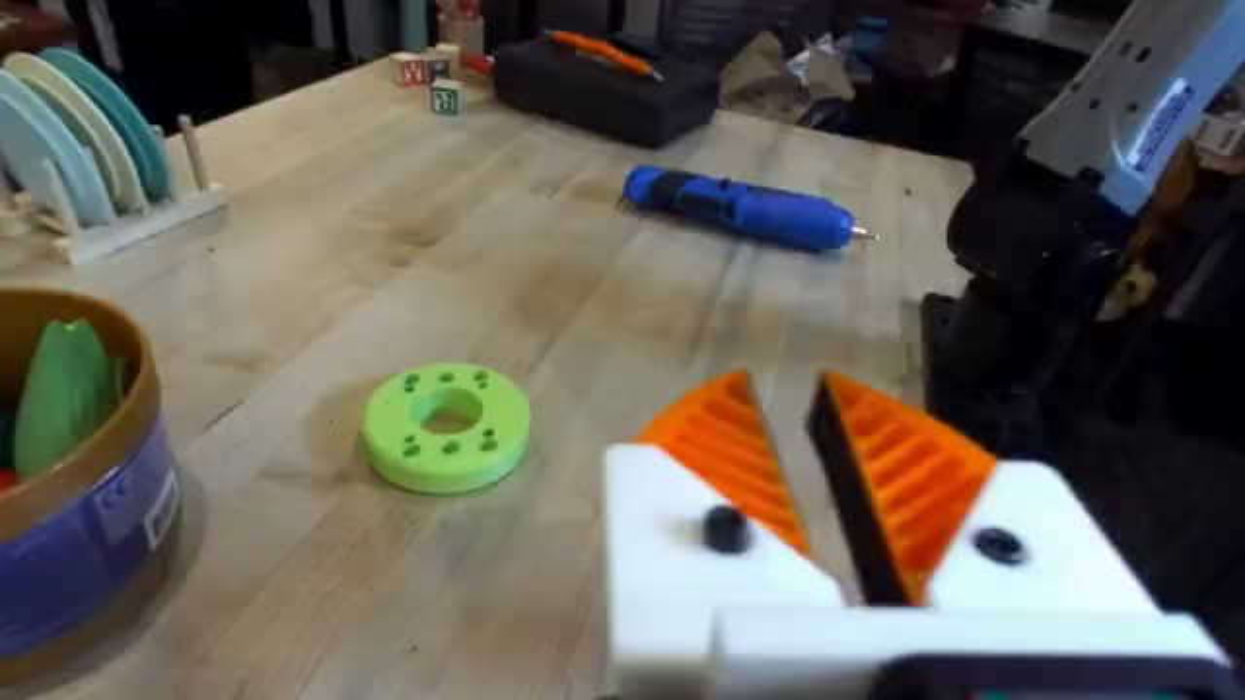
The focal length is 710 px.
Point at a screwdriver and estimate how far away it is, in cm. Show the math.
Pixel: (740, 207)
Edges: (622, 188), (872, 235)
Size in pixels = sqrt((872 - 622)^2 + (235 - 188)^2) = 254 px
Physical size ≈ 23.4 cm
Depth = focal length * physical size / size in pixels = 710 * 23.4 / 254 = 65.4 cm
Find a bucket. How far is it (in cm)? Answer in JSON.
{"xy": [78, 516], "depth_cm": 23.3}
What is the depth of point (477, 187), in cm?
66.2
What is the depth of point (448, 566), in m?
0.33
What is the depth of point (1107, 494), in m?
1.50
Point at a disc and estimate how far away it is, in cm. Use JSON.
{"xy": [446, 422], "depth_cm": 39.8}
